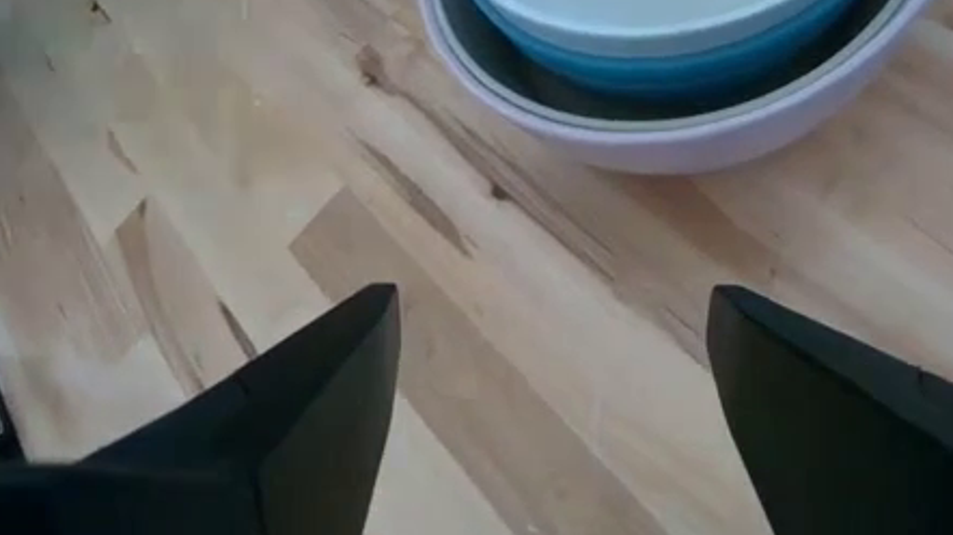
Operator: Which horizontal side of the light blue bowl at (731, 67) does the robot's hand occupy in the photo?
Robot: Left
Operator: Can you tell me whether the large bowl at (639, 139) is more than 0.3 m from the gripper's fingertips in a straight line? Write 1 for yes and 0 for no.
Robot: 0
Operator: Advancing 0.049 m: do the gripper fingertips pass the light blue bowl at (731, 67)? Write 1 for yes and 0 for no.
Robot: 0
